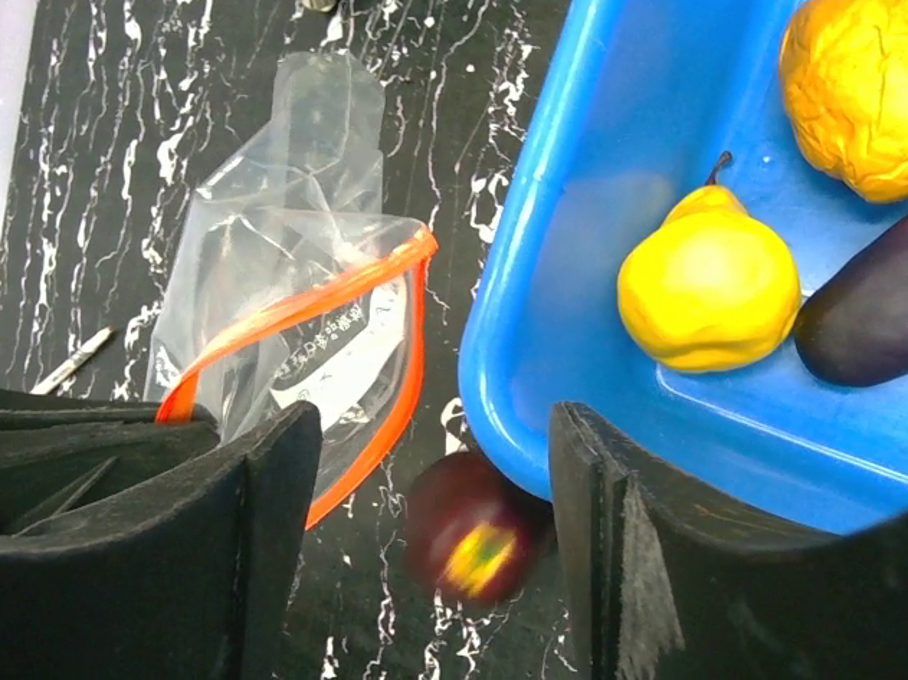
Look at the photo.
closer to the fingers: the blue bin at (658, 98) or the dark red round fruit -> the dark red round fruit
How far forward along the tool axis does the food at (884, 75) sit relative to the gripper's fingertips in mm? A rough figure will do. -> 127mm
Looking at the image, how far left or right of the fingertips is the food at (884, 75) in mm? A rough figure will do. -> 158mm right
